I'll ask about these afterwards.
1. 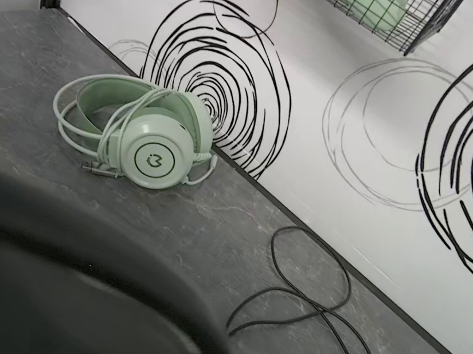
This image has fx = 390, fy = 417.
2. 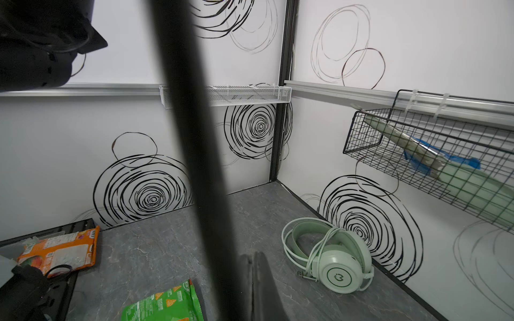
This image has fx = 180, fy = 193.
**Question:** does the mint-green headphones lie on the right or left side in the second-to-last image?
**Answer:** left

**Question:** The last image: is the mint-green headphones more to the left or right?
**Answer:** right

